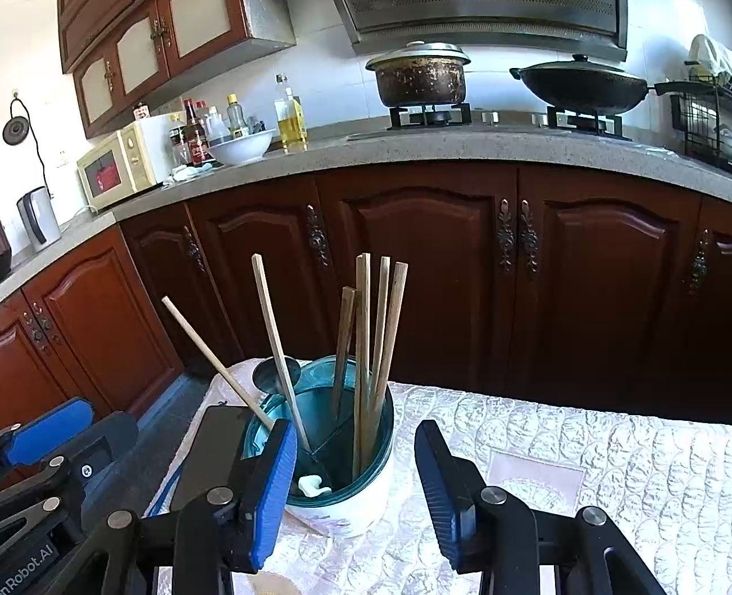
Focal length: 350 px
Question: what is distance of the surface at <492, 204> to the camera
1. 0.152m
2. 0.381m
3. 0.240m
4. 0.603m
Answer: 4

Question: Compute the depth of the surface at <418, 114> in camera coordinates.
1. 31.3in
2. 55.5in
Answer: 1

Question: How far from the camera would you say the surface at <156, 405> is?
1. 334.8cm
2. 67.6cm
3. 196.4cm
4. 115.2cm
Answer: 4

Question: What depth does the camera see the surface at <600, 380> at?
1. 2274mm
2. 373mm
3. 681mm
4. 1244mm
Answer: 3

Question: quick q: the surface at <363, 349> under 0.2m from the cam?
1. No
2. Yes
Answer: 1

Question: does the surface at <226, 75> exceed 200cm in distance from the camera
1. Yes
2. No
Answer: 2

